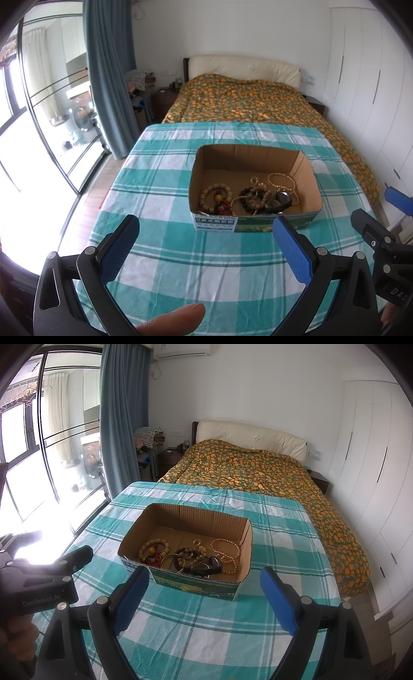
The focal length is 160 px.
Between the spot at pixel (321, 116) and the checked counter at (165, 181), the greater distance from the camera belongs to the spot at pixel (321, 116).
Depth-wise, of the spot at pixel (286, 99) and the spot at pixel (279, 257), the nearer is the spot at pixel (279, 257).
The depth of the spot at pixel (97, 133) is one thousand six hundred eighty-nine millimetres.
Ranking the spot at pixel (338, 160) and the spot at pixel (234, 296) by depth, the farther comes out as the spot at pixel (338, 160).
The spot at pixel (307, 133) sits six hundred fifty millimetres from the camera.
